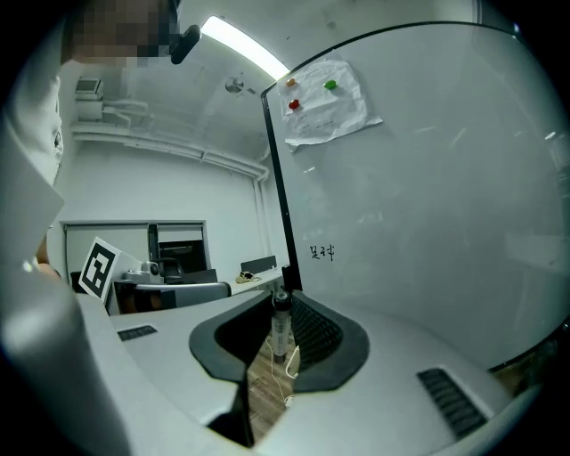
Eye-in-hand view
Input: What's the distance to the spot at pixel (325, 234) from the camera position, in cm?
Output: 24.7 centimetres from the camera.
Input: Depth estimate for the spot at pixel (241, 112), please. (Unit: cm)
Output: It's roughly 194.0 centimetres from the lens.
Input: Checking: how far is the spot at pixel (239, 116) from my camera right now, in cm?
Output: Close to 200.4 centimetres.
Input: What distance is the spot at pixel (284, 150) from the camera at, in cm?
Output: That's 30.1 centimetres.
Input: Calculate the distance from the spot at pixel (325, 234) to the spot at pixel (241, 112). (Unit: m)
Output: ~2.807 metres
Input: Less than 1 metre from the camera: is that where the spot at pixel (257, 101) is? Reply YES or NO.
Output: NO
